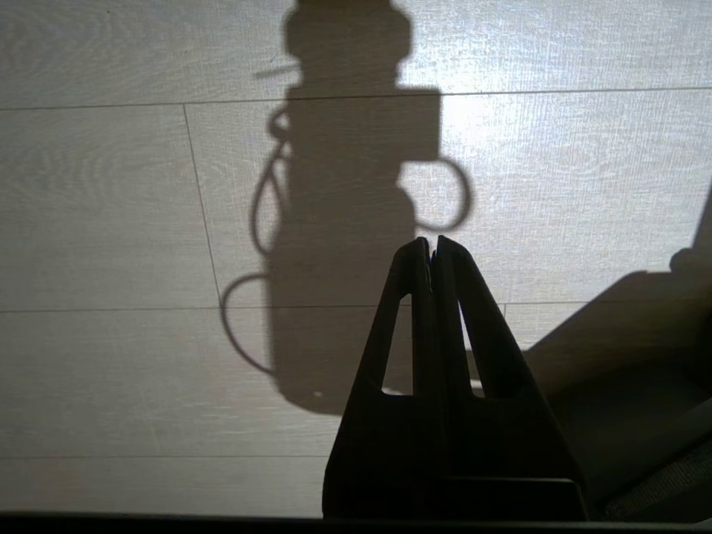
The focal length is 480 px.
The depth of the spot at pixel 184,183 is 45.0 cm.
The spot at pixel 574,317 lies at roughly 46.4 cm from the camera.
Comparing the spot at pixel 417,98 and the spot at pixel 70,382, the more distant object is the spot at pixel 70,382.
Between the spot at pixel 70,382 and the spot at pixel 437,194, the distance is 45.1 cm.
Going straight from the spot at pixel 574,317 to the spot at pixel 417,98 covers 25.9 cm.
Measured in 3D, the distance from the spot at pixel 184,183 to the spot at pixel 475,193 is 26.3 cm.
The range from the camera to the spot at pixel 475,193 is 42.9 cm.
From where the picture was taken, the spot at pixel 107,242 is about 48.0 cm away.
